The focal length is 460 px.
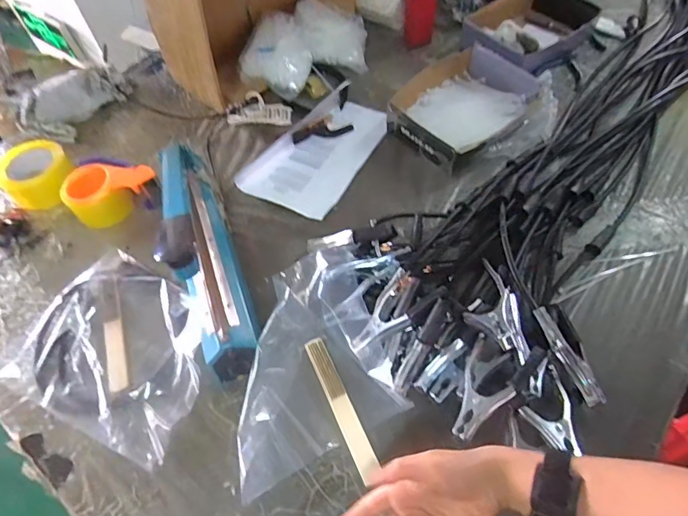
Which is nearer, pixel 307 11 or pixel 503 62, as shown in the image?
pixel 503 62

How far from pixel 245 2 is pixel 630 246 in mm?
894

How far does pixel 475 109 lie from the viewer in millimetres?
864

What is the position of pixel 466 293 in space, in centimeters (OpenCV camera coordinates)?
(19.6, 5.7, 73.5)

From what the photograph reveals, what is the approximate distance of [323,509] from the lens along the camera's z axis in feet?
1.79

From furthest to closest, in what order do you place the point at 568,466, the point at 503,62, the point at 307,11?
the point at 307,11, the point at 503,62, the point at 568,466

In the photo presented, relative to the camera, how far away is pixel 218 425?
606 millimetres

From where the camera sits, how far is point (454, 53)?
0.92 metres

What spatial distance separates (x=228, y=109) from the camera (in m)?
0.89

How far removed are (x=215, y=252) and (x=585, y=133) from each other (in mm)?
685

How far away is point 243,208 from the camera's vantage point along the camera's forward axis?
0.79 m

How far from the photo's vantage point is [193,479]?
0.57m

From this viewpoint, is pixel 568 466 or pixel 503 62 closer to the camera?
pixel 568 466

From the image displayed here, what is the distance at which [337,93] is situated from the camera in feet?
3.04

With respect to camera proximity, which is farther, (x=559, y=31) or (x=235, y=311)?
(x=559, y=31)

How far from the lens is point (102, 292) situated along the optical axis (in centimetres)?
70.7

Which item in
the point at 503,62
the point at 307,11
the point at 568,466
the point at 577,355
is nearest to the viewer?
the point at 568,466

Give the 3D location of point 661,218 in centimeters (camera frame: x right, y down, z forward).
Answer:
(52.6, -6.5, 76.4)

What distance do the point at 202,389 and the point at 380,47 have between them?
825mm

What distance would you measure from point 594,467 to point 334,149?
658 mm

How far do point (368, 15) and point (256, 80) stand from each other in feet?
1.06

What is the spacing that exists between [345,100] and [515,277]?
1.712ft

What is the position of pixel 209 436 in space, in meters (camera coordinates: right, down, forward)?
(-0.175, 0.232, 0.599)
